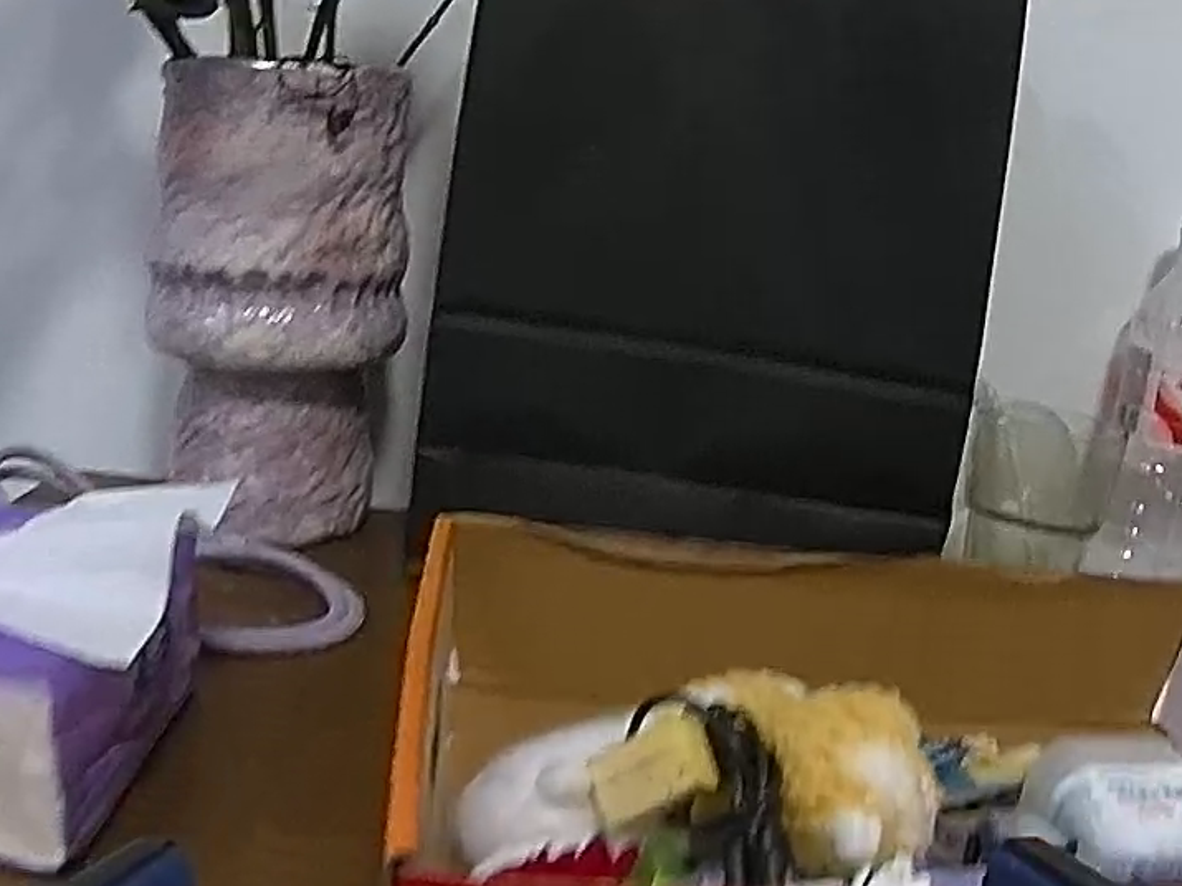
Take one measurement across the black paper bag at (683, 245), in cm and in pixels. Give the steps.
Physical size ≈ 25.1 cm
Opposite edges: (445, 212), (991, 288)
Size in the image = √((991 − 445)² + (288 − 212)²) = 551 px
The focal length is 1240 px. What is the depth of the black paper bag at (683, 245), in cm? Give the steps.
Depth = focal length × physical size / size in the image = 1240 × 25.1 / 551 = 56.5 cm
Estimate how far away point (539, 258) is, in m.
0.556
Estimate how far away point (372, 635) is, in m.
0.531
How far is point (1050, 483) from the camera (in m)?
0.649
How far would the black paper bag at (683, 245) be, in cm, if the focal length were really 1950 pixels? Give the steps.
Depth = focal length × physical size / size in the image = 1950 × 25.1 / 551 = 88.8 cm
